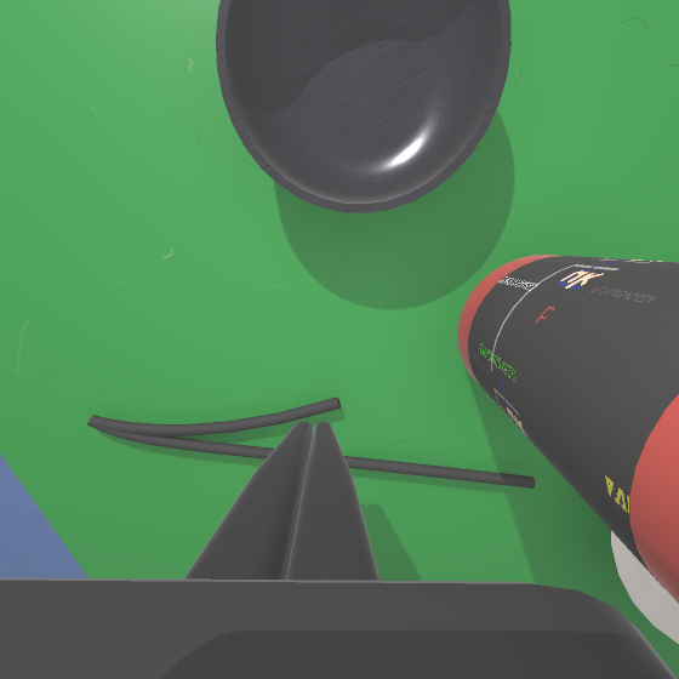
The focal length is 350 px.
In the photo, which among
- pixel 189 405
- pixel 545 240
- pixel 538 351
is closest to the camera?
pixel 538 351

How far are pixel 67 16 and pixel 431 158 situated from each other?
0.144m

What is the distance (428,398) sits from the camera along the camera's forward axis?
0.165 m

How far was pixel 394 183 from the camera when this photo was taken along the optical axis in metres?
0.129

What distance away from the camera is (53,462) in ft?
0.595

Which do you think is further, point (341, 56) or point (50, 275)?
point (50, 275)

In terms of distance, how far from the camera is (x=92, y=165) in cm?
14.2

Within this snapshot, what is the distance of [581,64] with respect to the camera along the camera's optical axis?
0.128 metres

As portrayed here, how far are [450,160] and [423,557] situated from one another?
0.193 metres

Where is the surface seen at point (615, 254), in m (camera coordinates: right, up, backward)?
(0.114, 0.035, -0.145)

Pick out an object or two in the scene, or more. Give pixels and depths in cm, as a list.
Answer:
- bowl [361, 92]: 12.9 cm

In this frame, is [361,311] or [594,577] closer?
[361,311]

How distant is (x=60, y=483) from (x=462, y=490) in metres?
0.210

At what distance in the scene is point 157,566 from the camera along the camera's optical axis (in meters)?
0.198

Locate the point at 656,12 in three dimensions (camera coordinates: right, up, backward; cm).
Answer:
(11.2, 11.5, -12.3)

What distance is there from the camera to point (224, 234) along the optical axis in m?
0.148

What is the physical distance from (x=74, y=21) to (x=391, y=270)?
0.494 feet

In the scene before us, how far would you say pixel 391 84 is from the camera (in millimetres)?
128
